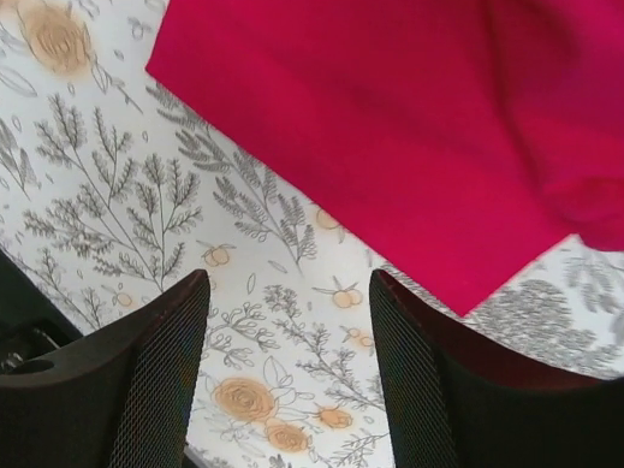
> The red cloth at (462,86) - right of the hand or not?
yes
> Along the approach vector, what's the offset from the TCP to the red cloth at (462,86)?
Roughly 72 millimeters ahead of the tips.
